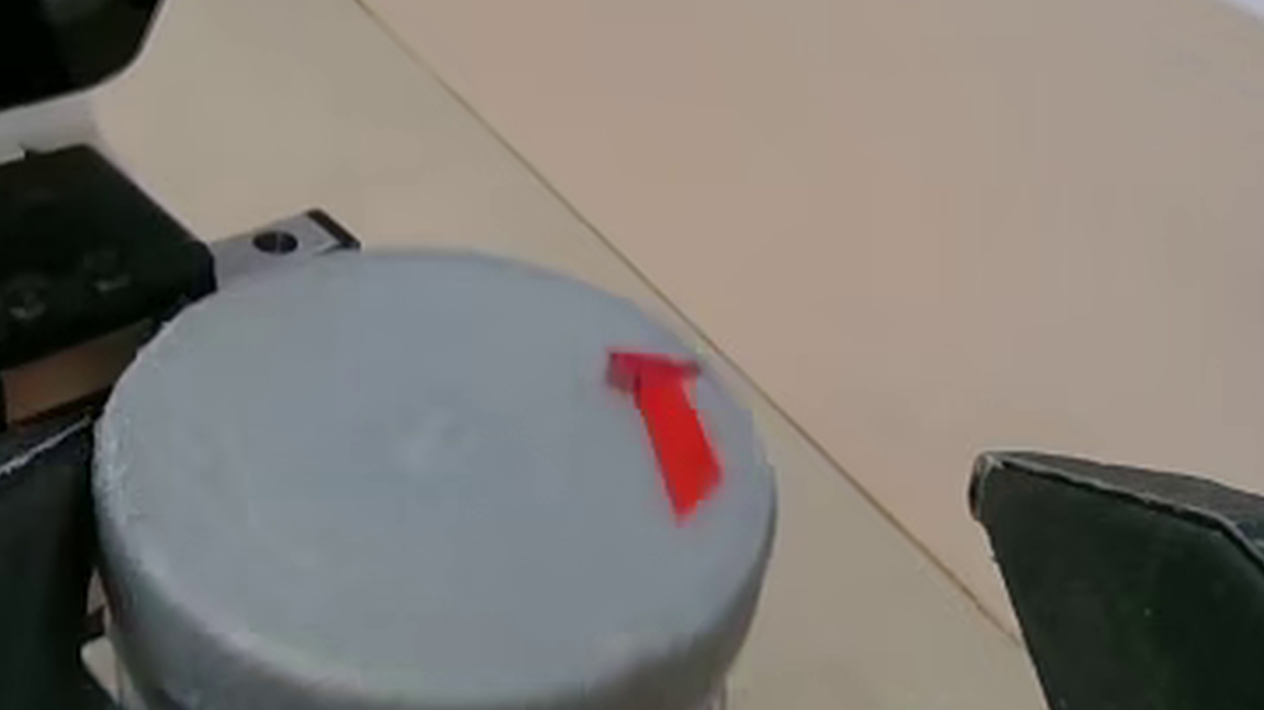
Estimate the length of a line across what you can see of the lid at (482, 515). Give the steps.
Actual span ≈ 4.6 cm
Edge pixels: (99, 515), (772, 515)
Span in pixels = 772 - 99 = 673 px
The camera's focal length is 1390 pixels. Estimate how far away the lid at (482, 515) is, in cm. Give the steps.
Distance from the camera = focal length · actual span / span in pixels = 1390 · 4.6 / 673 = 9.5 cm
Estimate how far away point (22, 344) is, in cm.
14.8
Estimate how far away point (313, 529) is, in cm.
9.1
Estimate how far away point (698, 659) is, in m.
0.089
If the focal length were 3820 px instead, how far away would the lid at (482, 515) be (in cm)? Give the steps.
Distance from the camera = focal length · actual span / span in pixels = 3820 · 4.6 / 673 = 26.1 cm
